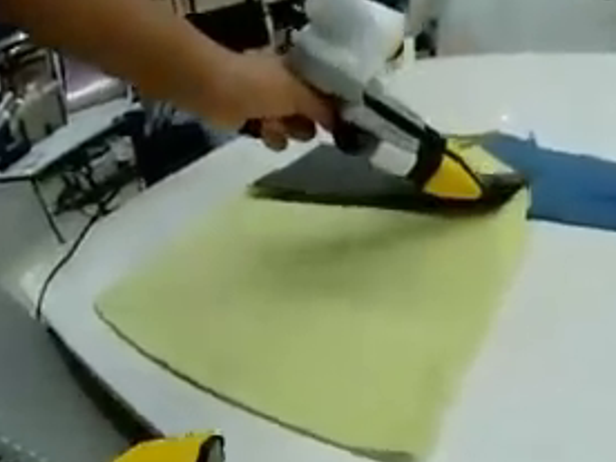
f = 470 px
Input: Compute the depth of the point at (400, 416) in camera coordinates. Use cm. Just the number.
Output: 22.5
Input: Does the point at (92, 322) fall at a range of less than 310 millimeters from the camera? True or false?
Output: False
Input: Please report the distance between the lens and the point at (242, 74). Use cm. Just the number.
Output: 32.4
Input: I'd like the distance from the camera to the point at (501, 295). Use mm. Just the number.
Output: 281
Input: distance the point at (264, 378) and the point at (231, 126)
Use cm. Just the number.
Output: 18.3
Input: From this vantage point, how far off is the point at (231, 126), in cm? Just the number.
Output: 35.5
